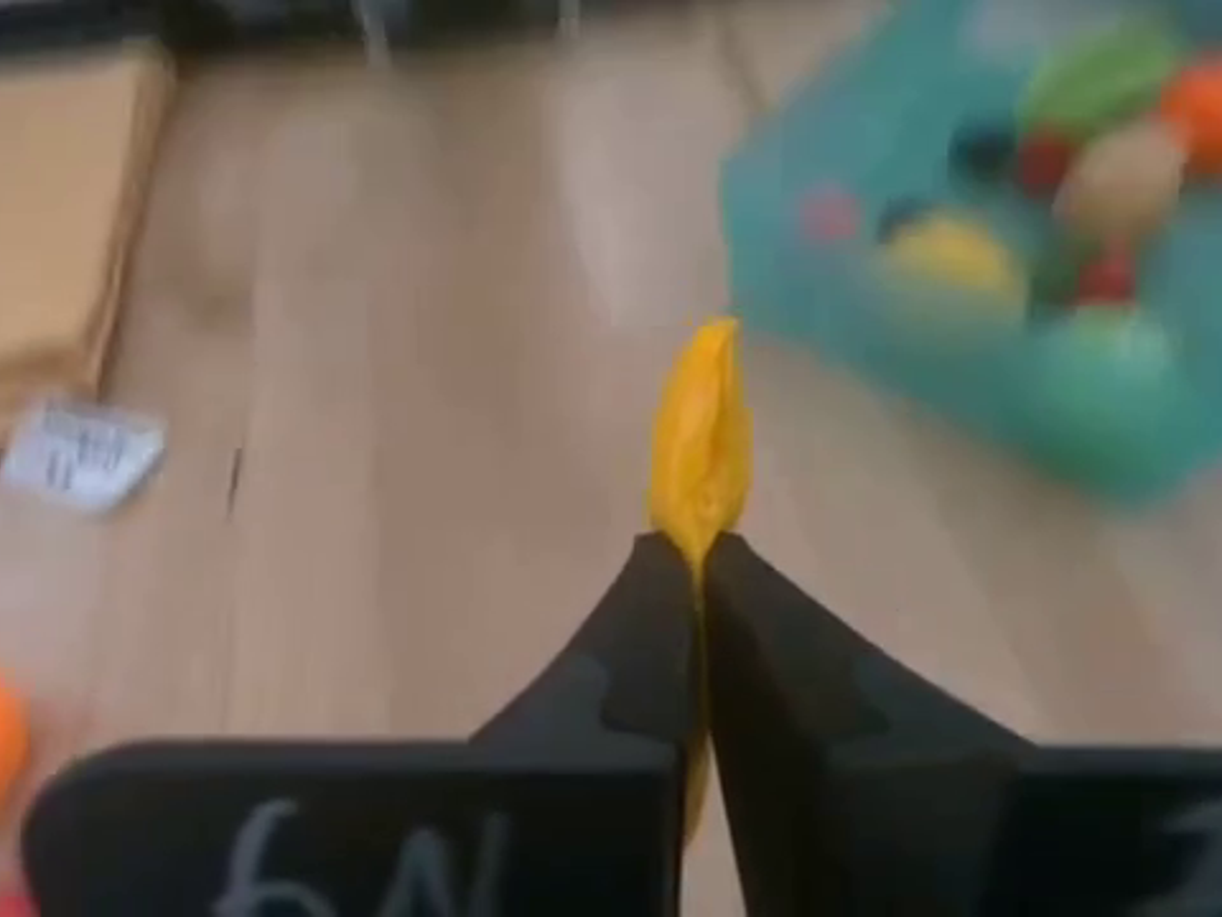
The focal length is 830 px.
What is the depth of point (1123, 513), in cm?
27.9
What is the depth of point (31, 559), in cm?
28.2
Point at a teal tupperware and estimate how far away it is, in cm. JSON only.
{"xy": [1123, 429], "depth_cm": 25.3}
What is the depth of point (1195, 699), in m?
0.243
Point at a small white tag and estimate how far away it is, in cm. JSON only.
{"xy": [87, 447], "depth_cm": 30.2}
